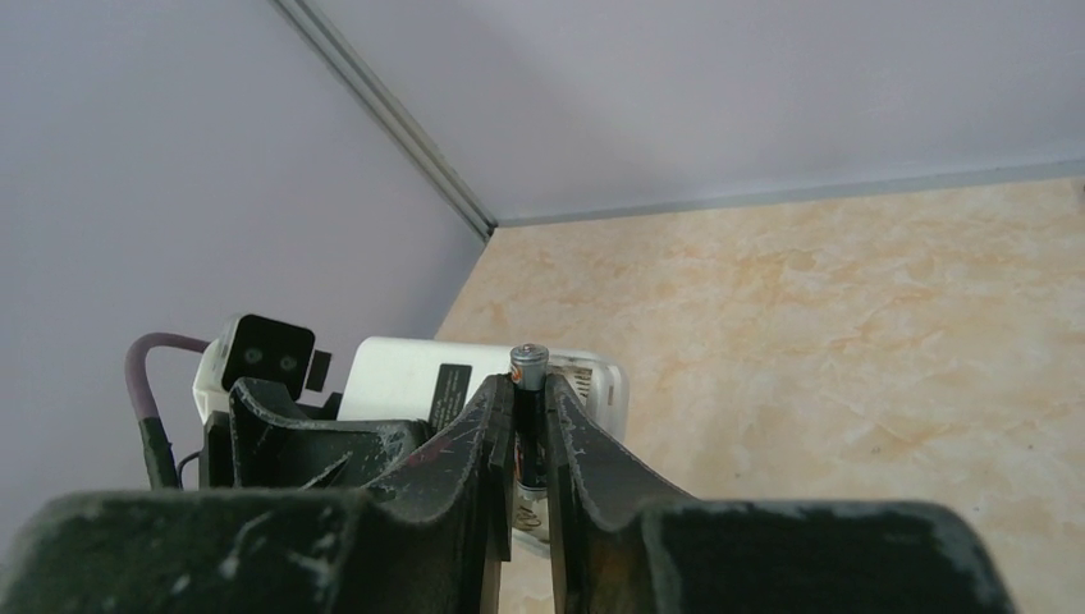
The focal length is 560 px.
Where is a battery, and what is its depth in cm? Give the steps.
Pixel: (527, 371)
Opposite edges: (529, 343), (529, 498)
Size in pixels = 498 − 343 = 155 px
True size ≈ 4.0 cm
Depth = focal length × true size ÷ size in pixels = 560 × 4.0 ÷ 155 = 14.5 cm
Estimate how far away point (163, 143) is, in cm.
57.4
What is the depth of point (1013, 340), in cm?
39.6
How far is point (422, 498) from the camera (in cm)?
7.2
